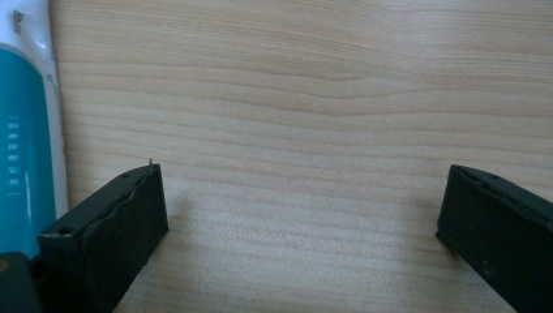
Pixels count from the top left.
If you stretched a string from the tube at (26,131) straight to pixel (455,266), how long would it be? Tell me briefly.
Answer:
About 0.146 meters.
